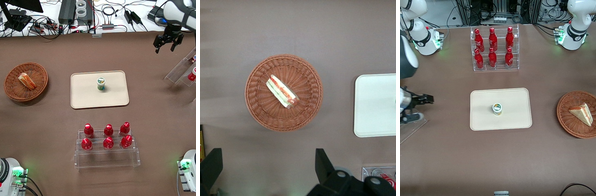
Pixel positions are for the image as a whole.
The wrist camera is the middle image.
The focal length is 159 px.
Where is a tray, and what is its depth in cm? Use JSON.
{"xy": [379, 106], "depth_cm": 65.0}
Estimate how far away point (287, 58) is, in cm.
56.9
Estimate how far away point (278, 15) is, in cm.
58.7
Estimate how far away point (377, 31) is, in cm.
60.5
